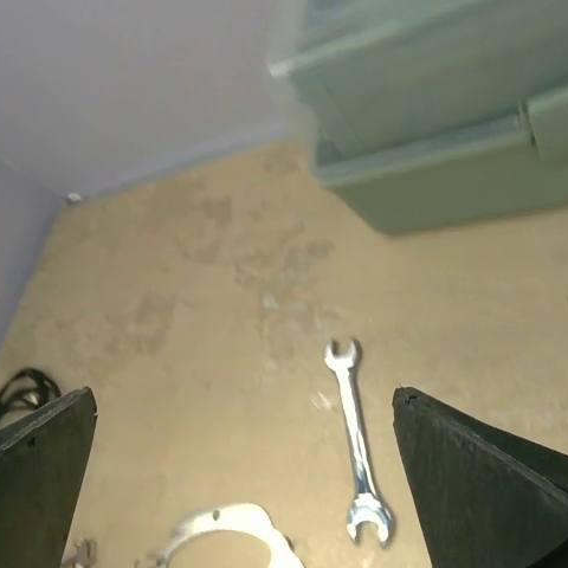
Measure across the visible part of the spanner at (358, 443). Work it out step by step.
Actual size: about 14.0 cm
Opposite edges: (346, 351), (369, 521)
Apparent size = sqrt((369 - 346)^2 + (521 - 351)^2) = 172 px
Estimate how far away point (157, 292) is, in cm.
66.7
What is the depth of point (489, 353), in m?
0.391
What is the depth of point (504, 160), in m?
0.359
